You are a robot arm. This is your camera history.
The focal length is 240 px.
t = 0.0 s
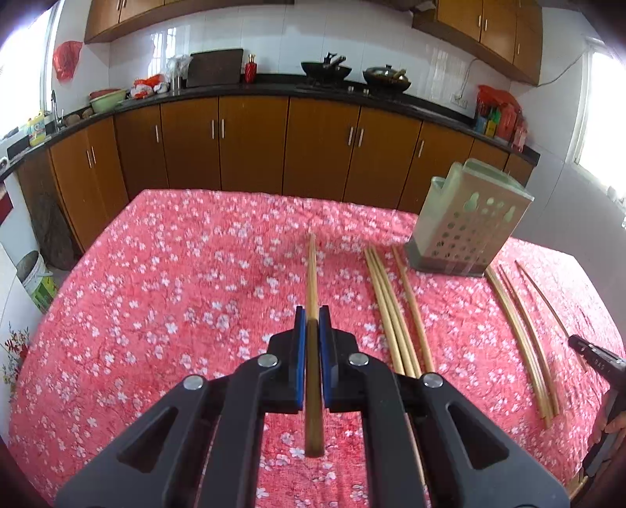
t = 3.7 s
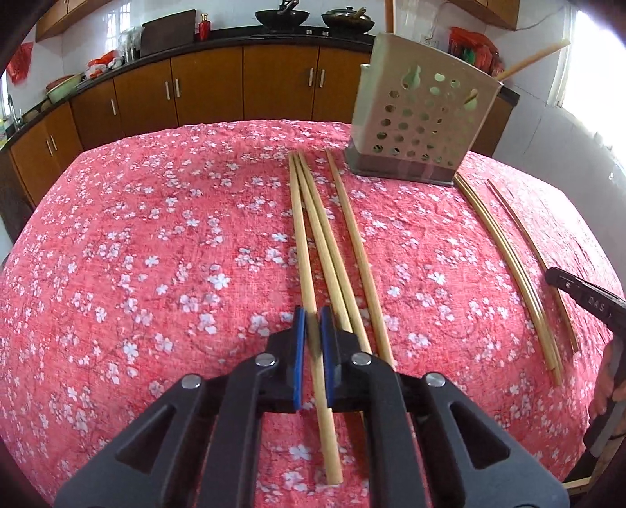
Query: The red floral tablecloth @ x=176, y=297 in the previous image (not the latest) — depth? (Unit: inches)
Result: 8.3 inches
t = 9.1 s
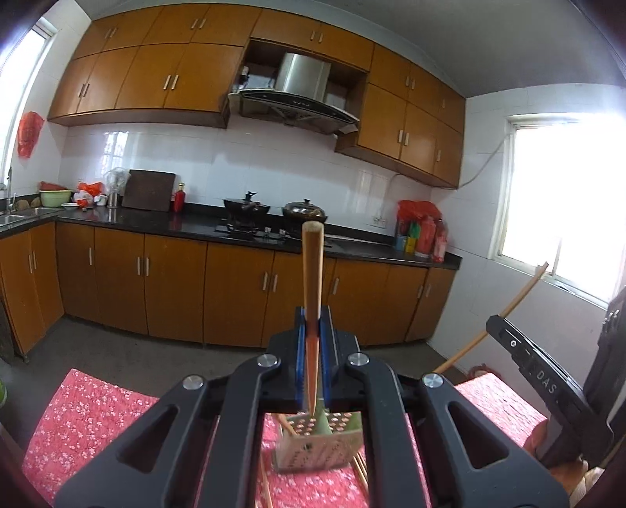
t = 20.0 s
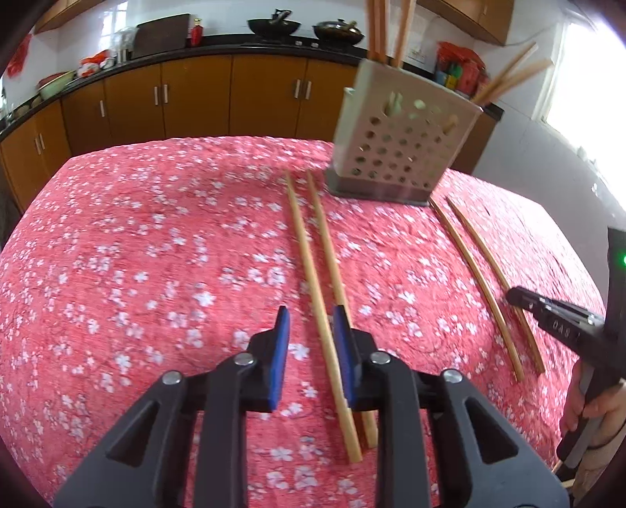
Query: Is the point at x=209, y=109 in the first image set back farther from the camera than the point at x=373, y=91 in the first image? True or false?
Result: false
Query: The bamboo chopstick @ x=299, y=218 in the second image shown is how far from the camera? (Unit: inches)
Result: 6.9 inches
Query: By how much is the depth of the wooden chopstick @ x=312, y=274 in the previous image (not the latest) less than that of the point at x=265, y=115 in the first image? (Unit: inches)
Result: 40.3 inches
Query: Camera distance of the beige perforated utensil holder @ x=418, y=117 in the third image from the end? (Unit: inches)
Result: 7.0 inches
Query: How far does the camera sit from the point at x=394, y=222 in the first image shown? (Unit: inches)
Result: 14.6 inches
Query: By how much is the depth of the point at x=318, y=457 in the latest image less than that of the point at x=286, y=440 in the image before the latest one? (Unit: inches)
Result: 5.4 inches
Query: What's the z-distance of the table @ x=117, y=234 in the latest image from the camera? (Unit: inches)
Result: 6.5 inches
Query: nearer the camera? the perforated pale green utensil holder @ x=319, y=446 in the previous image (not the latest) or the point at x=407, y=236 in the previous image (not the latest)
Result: the perforated pale green utensil holder @ x=319, y=446 in the previous image (not the latest)
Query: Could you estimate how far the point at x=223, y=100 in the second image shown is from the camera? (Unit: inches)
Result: 40.5 inches
